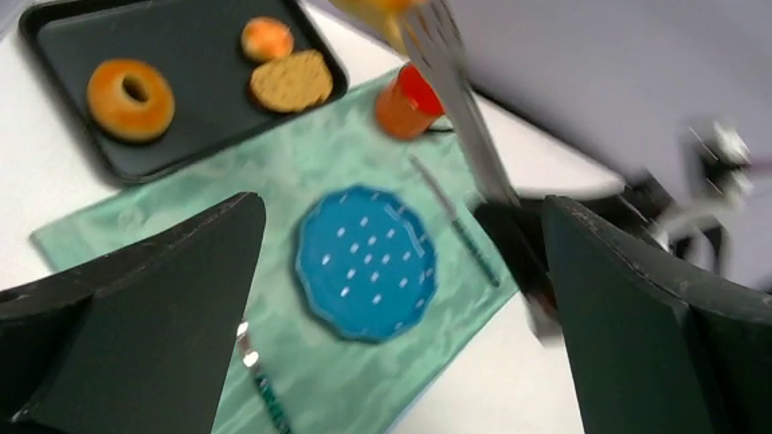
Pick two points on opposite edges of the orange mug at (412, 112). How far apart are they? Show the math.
Actual size ≈ 7.9 cm
Opposite edges: (387, 87), (427, 127)
Apparent size = √((427 − 387)² + (127 − 87)²) = 57 px
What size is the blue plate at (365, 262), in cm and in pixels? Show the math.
Actual size ≈ 19.2 cm
Opposite edges: (340, 191), (394, 336)
Apparent size = √((394 − 340)² + (336 − 191)²) = 155 px
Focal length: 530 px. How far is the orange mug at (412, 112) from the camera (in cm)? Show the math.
Distance from the camera = focal length × actual size ÷ apparent size = 530 × 7.9 ÷ 57 = 73.5 cm
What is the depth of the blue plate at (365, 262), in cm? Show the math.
Distance from the camera = focal length × actual size ÷ apparent size = 530 × 19.2 ÷ 155 = 65.7 cm
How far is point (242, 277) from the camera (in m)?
0.135
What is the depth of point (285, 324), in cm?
59.1
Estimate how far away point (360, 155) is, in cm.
74.0
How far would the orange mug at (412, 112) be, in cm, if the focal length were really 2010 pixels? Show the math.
Distance from the camera = focal length × actual size ÷ apparent size = 2010 × 7.9 ÷ 57 = 278.6 cm
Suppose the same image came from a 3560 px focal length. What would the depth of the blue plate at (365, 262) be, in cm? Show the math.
Distance from the camera = focal length × actual size ÷ apparent size = 3560 × 19.2 ÷ 155 = 441.0 cm
